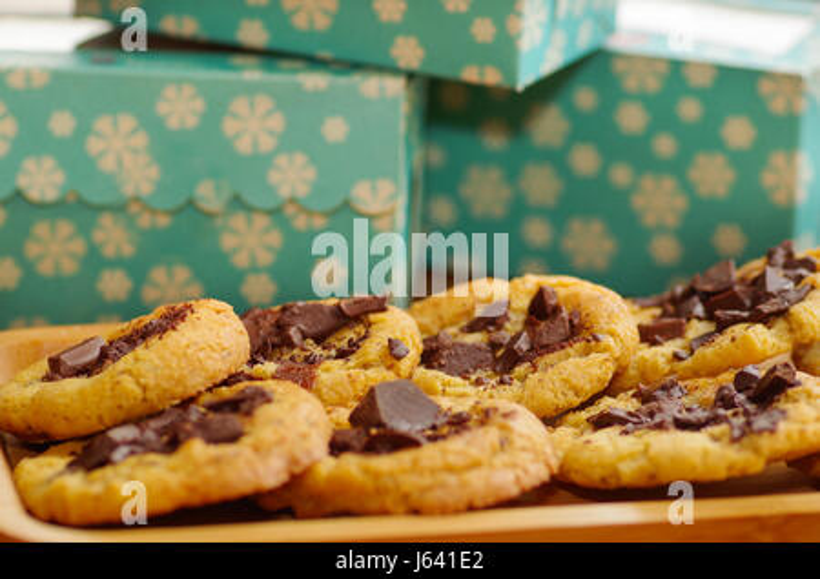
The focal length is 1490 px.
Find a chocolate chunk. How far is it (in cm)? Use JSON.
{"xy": [396, 408], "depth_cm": 38.8}
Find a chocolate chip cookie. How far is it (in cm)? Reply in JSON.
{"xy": [179, 454], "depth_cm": 36.0}
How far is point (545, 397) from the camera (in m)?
0.417
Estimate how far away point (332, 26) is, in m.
0.537
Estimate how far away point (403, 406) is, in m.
0.390
